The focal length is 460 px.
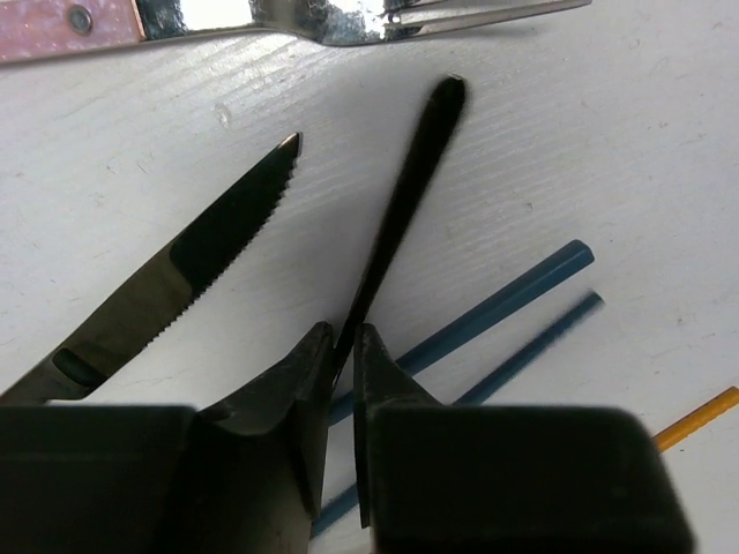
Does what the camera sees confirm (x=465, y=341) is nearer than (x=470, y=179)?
No

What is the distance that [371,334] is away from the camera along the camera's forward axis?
130 mm

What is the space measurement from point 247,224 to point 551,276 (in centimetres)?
9.5

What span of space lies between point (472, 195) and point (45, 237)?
0.421 ft

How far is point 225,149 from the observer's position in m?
0.125

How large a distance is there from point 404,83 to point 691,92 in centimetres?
7.7

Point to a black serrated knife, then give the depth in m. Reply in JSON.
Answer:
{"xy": [198, 255], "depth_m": 0.137}

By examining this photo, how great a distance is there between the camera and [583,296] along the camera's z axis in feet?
0.480

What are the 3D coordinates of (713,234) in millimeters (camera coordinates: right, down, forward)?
(108, -14, 138)

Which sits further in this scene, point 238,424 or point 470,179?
point 470,179

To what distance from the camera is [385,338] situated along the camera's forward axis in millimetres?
152

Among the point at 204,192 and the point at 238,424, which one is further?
the point at 204,192

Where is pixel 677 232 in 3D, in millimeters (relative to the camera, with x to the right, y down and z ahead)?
(97, -15, 137)

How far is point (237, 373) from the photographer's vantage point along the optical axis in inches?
6.19

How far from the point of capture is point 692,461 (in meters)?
0.178

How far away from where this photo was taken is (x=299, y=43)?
11.5cm

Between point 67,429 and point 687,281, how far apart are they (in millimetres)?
169

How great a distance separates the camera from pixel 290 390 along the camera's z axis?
0.290 ft

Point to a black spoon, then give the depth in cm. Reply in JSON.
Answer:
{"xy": [404, 196], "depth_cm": 13.2}

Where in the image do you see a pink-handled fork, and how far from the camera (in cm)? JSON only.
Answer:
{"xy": [325, 21], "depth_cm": 11.1}
